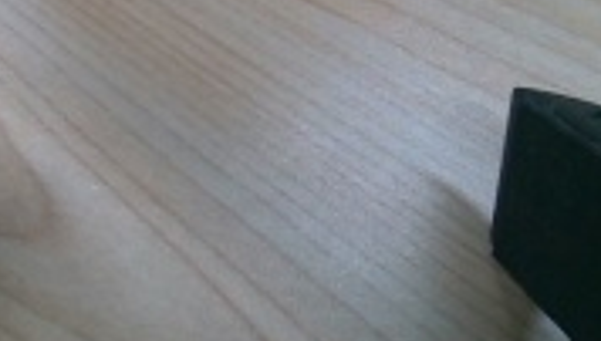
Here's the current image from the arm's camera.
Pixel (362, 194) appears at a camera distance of 113 millimeters.
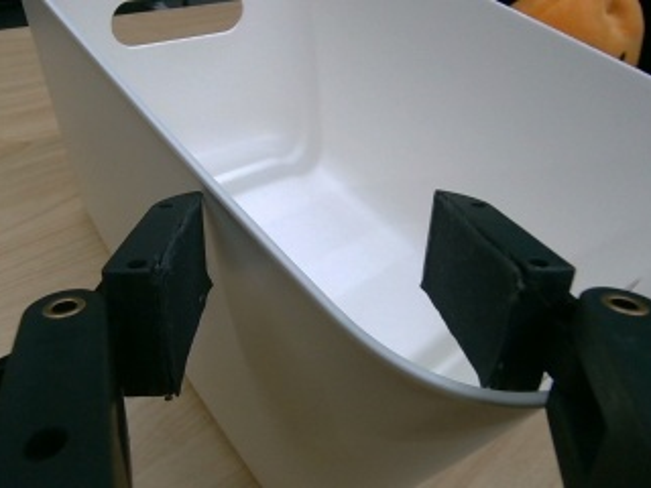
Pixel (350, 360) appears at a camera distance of 84 millimeters.
